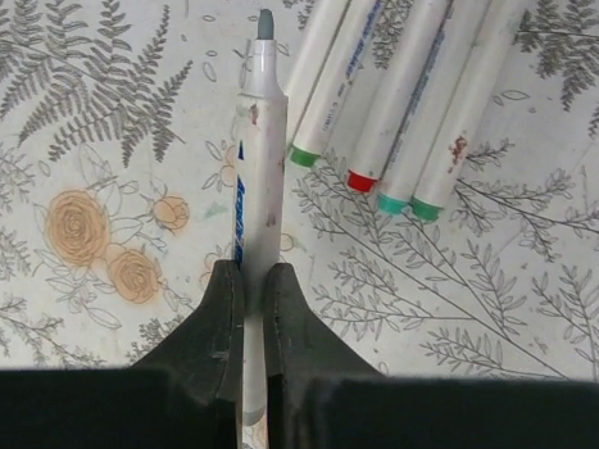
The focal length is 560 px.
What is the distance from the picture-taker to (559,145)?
213 mm

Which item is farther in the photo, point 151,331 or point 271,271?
point 151,331

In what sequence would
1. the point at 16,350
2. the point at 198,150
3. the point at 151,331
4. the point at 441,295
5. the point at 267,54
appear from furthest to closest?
the point at 16,350 → the point at 151,331 → the point at 198,150 → the point at 441,295 → the point at 267,54

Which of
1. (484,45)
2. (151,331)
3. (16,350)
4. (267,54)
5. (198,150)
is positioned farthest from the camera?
(16,350)

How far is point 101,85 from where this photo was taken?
10.35 inches

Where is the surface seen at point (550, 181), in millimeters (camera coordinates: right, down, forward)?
(95, -16, 216)

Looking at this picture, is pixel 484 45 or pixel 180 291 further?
pixel 180 291

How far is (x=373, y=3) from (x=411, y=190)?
0.244 feet

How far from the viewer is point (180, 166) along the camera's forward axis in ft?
0.845

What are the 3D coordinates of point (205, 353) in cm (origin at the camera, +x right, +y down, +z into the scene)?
(-1.5, 2.0, 8.5)

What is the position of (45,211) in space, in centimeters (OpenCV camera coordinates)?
(-13.4, -0.7, 28.3)

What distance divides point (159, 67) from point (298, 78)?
7.2 centimetres

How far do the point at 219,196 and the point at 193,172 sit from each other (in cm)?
1.7

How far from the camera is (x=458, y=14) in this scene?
0.207 m

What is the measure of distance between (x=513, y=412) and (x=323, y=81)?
200 millimetres

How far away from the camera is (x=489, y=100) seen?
0.217 m

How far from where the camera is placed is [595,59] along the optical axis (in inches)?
8.08

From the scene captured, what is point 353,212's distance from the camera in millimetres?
238

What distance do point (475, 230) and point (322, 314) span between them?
0.074m

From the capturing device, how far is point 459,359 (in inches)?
9.24

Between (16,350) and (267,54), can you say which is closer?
(267,54)

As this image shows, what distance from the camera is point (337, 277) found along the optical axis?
0.244 metres

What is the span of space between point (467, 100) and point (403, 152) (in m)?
0.030
